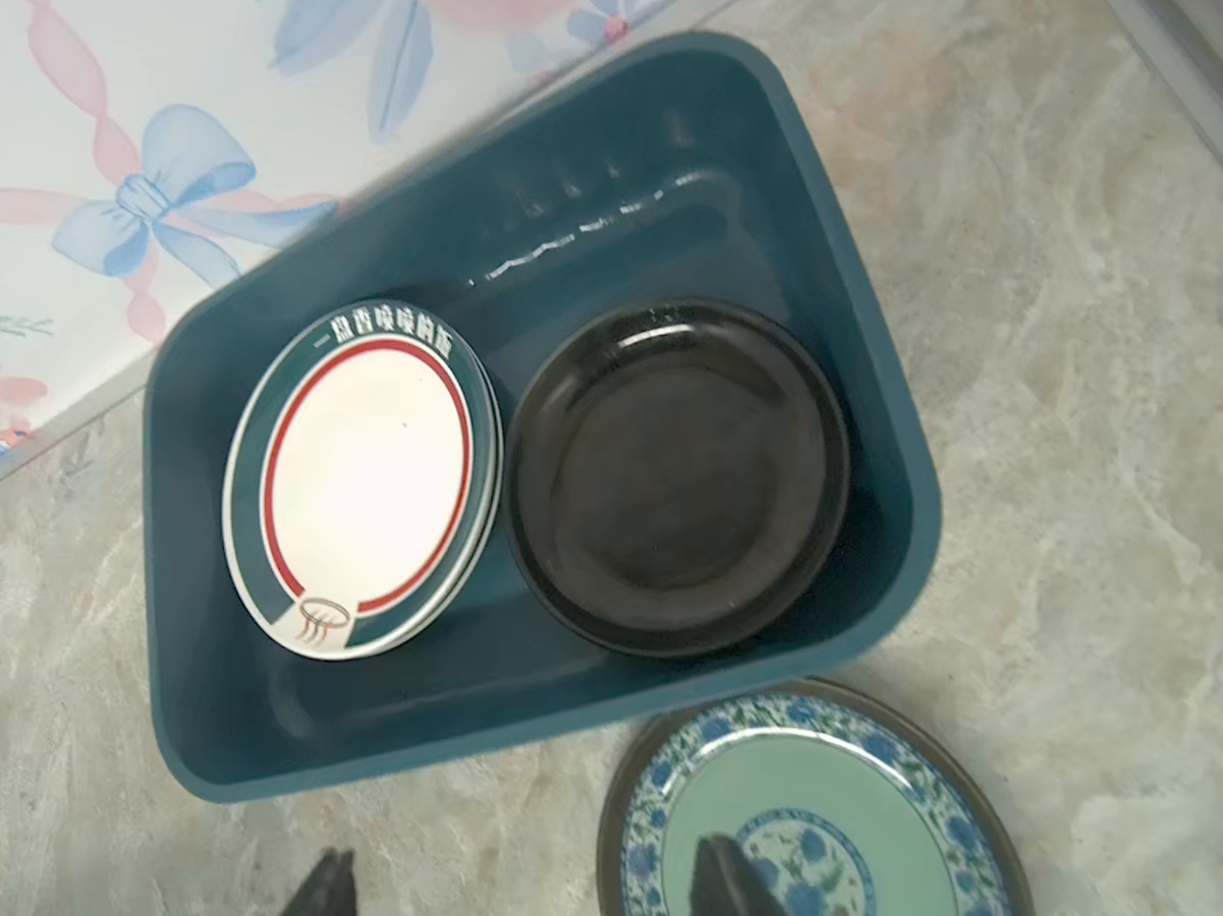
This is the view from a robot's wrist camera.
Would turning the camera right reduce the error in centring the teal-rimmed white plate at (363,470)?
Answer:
No
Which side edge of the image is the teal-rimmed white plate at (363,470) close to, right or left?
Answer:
Left
